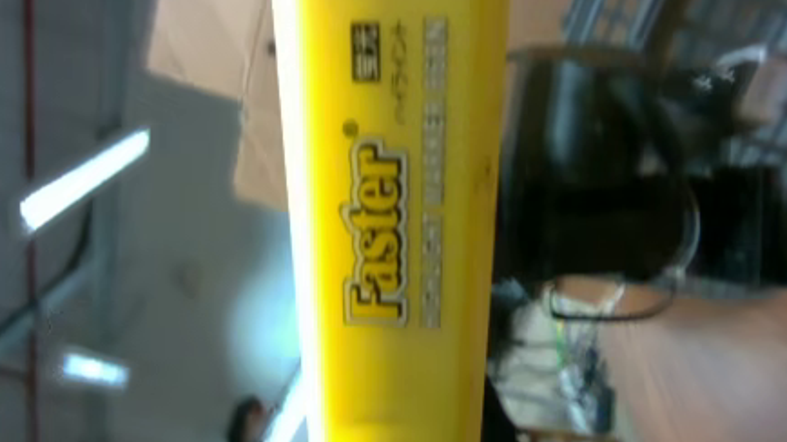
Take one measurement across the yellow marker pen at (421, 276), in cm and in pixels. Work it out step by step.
True span: about 2.4 cm
Edge pixels: (296, 276), (490, 276)
Apparent span = 490 - 296 = 194 px
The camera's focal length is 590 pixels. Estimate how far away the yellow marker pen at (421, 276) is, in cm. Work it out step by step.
Depth = focal length * true span / apparent span = 590 * 2.4 / 194 = 7.3 cm
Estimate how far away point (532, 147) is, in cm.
29.2
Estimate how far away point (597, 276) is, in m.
0.318
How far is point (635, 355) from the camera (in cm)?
91.0
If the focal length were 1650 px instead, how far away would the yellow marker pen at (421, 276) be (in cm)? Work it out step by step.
Depth = focal length * true span / apparent span = 1650 * 2.4 / 194 = 20.4 cm
